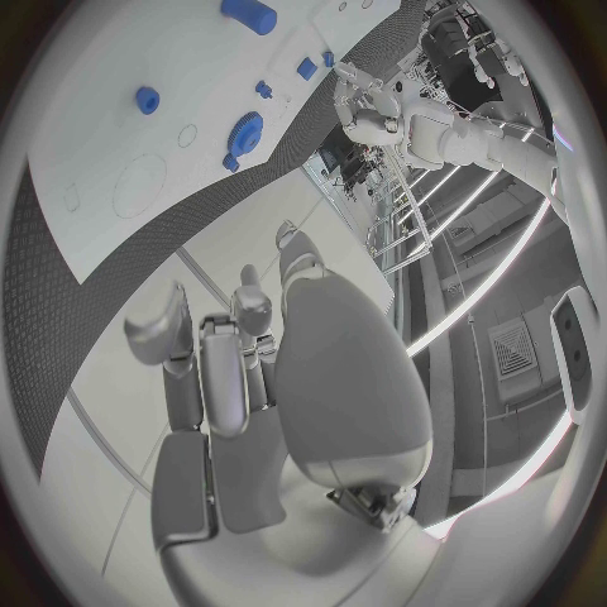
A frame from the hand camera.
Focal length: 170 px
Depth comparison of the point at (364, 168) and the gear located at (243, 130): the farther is the point at (364, 168).
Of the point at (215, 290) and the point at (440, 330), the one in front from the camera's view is the point at (215, 290).
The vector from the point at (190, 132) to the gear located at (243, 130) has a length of 85 mm.
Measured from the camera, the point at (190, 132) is 129 mm away.
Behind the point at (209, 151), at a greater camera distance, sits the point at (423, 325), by 2216 mm.
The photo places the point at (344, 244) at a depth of 1333 mm.
